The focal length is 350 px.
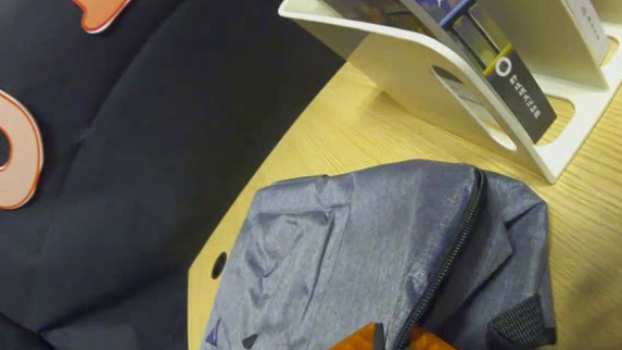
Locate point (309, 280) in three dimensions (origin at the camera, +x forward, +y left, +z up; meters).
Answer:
(0.286, 0.003, -0.102)

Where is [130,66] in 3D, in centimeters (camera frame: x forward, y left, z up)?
(49.3, 30.5, 19.8)

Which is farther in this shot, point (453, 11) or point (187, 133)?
point (187, 133)

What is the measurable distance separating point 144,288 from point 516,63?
2.733 feet

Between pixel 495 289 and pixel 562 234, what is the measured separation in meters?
0.060

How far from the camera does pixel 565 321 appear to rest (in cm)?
13.8

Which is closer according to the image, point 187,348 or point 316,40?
point 316,40

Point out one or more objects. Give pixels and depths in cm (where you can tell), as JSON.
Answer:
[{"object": "bag", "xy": [383, 252]}, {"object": "white bookshelf", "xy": [557, 8], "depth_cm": 15.0}]

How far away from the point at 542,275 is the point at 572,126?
0.416 ft

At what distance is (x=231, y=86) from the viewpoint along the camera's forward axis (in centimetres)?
58.2

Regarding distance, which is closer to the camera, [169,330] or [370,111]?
[370,111]

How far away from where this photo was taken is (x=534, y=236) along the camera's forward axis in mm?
167

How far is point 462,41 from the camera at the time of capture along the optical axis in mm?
174

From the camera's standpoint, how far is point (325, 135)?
1.711ft

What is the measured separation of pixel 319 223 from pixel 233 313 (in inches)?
6.61

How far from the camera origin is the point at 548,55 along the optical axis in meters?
0.205

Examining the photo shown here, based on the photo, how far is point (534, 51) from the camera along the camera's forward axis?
0.214 metres

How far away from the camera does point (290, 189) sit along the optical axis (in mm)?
419
